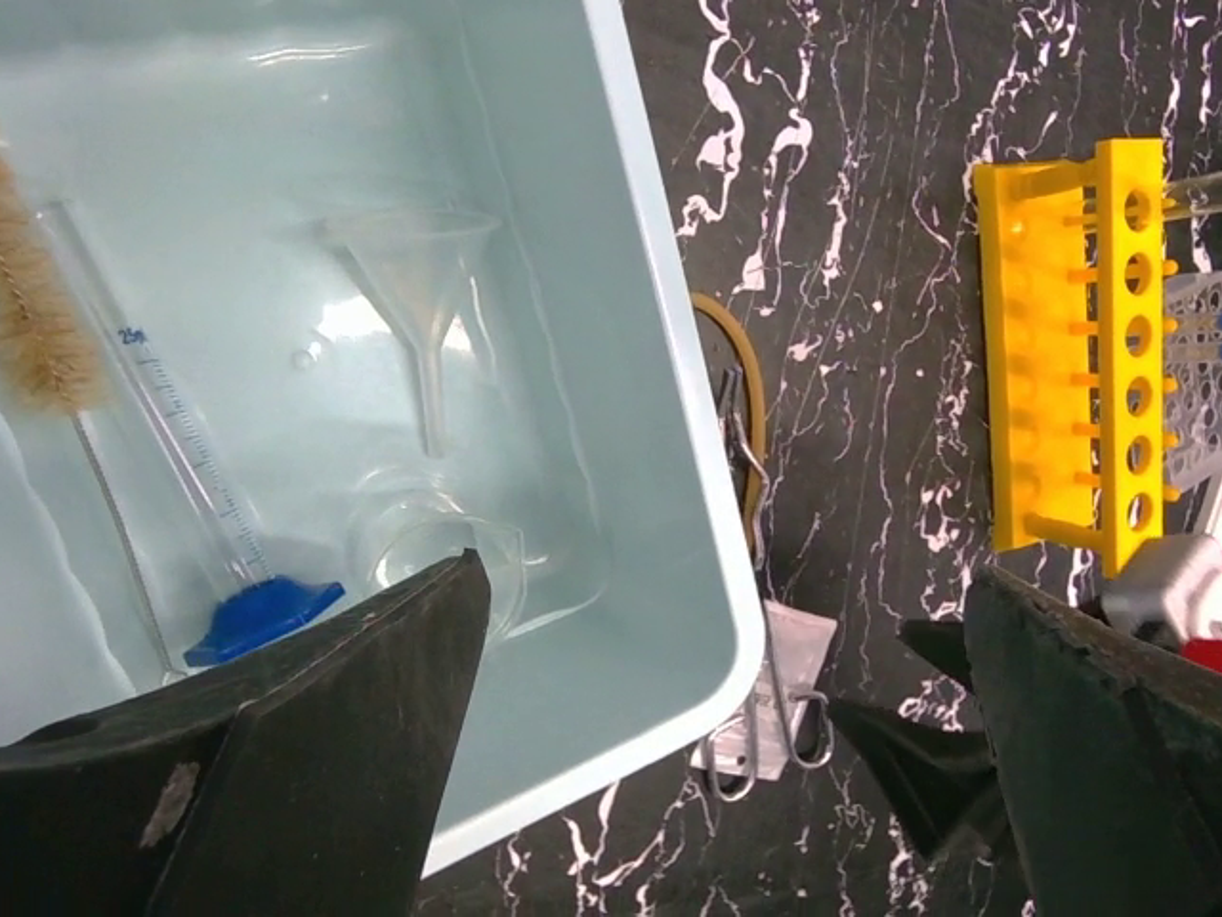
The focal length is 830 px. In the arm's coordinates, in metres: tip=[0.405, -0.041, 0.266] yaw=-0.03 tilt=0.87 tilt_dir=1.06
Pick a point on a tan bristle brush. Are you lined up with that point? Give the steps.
Tan bristle brush: at (41, 344)
Going straight down, the gripper lands at: (458, 441)
Offset right in the picture ≈ -0.134 m
Offset up in the picture ≈ 0.040 m
Picture right, in the arm's axes = (cos(yaw), sin(yaw)) = (cos(-0.03), sin(-0.03)) = (1.000, -0.030)
Picture up, in the arm's axes = (-sin(yaw), cos(yaw)) = (0.030, 1.000)
Move = offset right * picture right + offset up * picture up = -0.134 * (1.000, -0.030) + 0.040 * (0.030, 1.000) = (-0.133, 0.044) m
Target = tip + move = (0.405, -0.041) + (-0.133, 0.044) = (0.272, 0.003) m
Distance to move = sqrt((-0.133)^2 + 0.044^2) = 0.140 m
Lined up (within 0.02 m)? 0.140 >= 0.02, so no
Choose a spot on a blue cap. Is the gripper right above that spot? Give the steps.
Blue cap: at (283, 602)
Going straight down, the gripper lands at: (458, 441)
Offset right in the picture ≈ -0.070 m
Offset up in the picture ≈ -0.053 m
Picture right, in the arm's axes = (cos(yaw), sin(yaw)) = (cos(-0.03), sin(-0.03)) = (1.000, -0.030)
Picture up, in the arm's axes = (-sin(yaw), cos(yaw)) = (0.030, 1.000)
Move = offset right * picture right + offset up * picture up = -0.070 * (1.000, -0.030) + (-0.053) * (0.030, 1.000) = (-0.072, -0.051) m
Target = tip + move = (0.405, -0.041) + (-0.072, -0.051) = (0.333, -0.092) m
Distance to move = sqrt((-0.072)^2 + (-0.051)^2) = 0.088 m
Lined up (within 0.02 m)? 0.088 >= 0.02, so no
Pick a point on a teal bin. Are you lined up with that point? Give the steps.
Teal bin: at (321, 167)
Going straight down, the gripper lands at: (458, 441)
Offset right in the picture ≈ -0.048 m
Offset up in the picture ≈ 0.111 m
Picture right, in the arm's axes = (cos(yaw), sin(yaw)) = (cos(-0.03), sin(-0.03)) = (1.000, -0.030)
Picture up, in the arm's axes = (-sin(yaw), cos(yaw)) = (0.030, 1.000)
Move = offset right * picture right + offset up * picture up = -0.048 * (1.000, -0.030) + 0.111 * (0.030, 1.000) = (-0.045, 0.112) m
Target = tip + move = (0.405, -0.041) + (-0.045, 0.112) = (0.360, 0.071) m
Distance to move = sqrt((-0.045)^2 + 0.112^2) = 0.121 m
Lined up (within 0.02 m)? 0.121 >= 0.02, so no
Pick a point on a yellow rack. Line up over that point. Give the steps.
Yellow rack: at (1075, 411)
Going straight down, the gripper lands at: (458, 441)
Offset right in the picture ≈ 0.375 m
Offset up in the picture ≈ 0.004 m
Picture right, in the arm's axes = (cos(yaw), sin(yaw)) = (cos(-0.03), sin(-0.03)) = (1.000, -0.030)
Picture up, in the arm's axes = (-sin(yaw), cos(yaw)) = (0.030, 1.000)
Move = offset right * picture right + offset up * picture up = 0.375 * (1.000, -0.030) + 0.004 * (0.030, 1.000) = (0.375, -0.007) m
Target = tip + move = (0.405, -0.041) + (0.375, -0.007) = (0.780, -0.048) m
Distance to move = sqrt(0.375^2 + (-0.007)^2) = 0.375 m
Lined up already (within 0.02 m)? 0.375 >= 0.02, so no
